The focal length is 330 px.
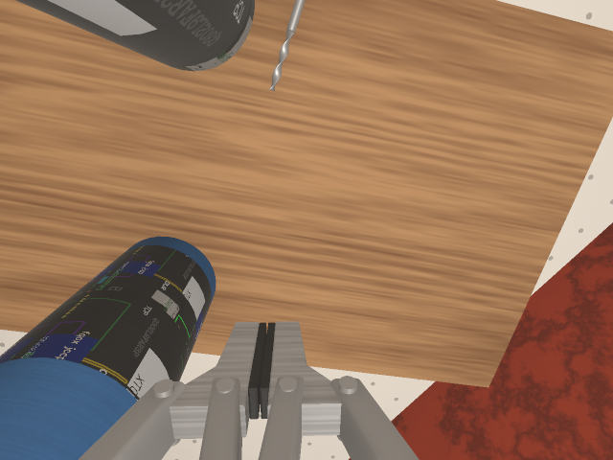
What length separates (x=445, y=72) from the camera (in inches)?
7.17

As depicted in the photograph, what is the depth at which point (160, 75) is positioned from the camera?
17.5 centimetres

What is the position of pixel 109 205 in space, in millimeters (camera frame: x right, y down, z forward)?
(-116, -14, 195)

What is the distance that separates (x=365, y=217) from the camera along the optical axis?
0.207m

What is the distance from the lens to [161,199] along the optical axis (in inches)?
7.72

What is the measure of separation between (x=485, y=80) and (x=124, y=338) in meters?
0.216

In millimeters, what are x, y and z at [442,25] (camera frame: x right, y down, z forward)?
(72, -108, 175)

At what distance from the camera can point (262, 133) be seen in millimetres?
187

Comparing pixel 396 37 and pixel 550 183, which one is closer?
pixel 396 37

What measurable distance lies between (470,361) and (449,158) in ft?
0.509

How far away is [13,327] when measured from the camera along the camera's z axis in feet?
0.714

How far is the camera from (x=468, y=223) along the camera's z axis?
212mm

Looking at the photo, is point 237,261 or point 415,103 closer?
point 415,103

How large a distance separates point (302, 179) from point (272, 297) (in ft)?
0.268

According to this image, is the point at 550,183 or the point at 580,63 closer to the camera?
the point at 580,63

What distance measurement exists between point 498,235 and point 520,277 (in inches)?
1.49

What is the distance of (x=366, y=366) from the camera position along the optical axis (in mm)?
244
